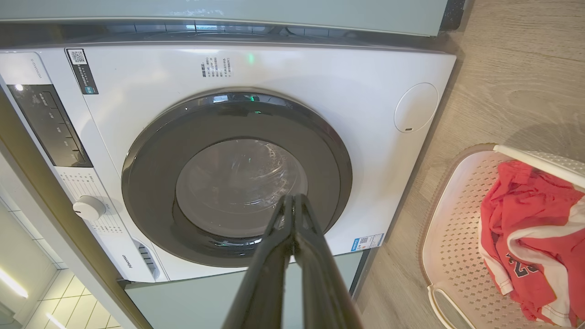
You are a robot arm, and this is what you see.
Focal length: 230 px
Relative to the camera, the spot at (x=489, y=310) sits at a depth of 36.3 cm.
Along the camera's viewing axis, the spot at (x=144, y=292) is 66.8 cm out.
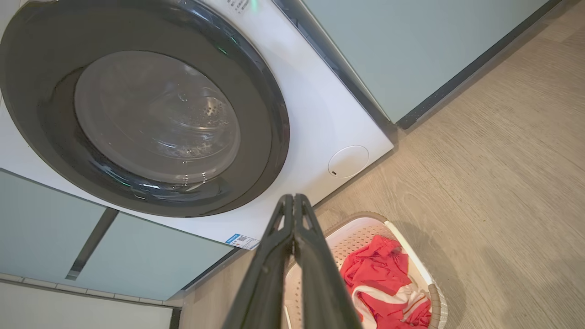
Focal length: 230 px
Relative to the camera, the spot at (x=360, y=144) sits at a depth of 56.5 cm.
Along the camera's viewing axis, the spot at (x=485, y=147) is 46.5 cm out.
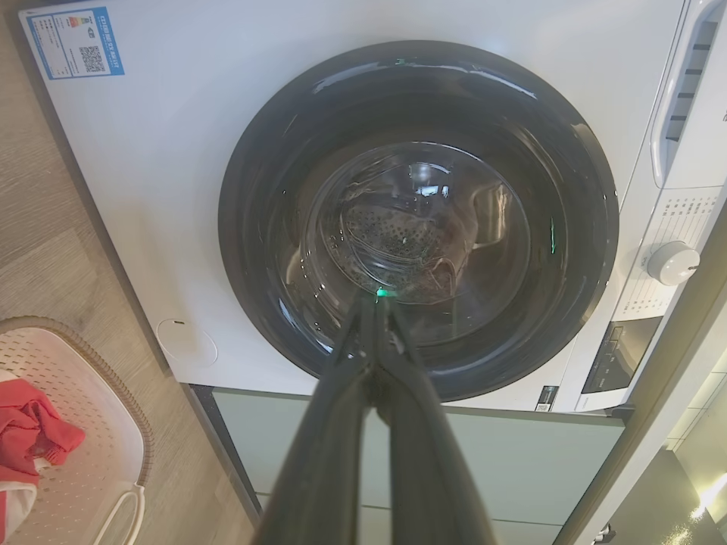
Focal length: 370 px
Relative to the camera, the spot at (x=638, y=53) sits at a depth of 31.6 cm.
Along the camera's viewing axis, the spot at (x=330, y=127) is 39.4 cm out.
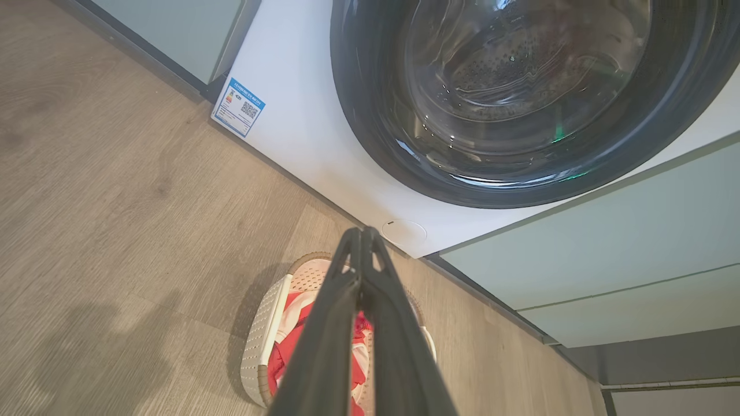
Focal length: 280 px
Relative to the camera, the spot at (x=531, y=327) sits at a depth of 111.3 cm.
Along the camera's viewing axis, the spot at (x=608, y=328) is 94.1 cm out.
